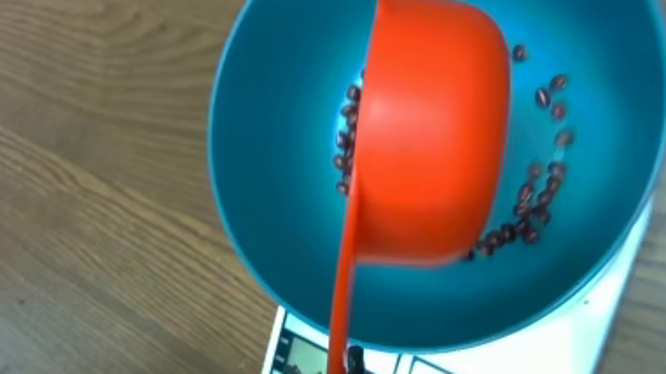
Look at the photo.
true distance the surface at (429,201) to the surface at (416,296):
12.9 centimeters
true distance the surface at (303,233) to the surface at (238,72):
7.3 centimeters
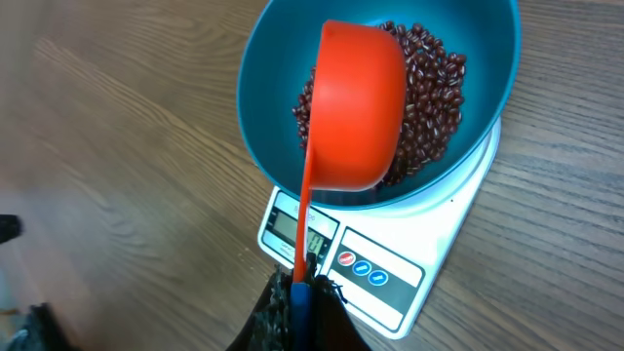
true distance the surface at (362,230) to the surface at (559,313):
13.5 centimeters
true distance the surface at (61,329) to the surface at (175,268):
26.4 centimeters
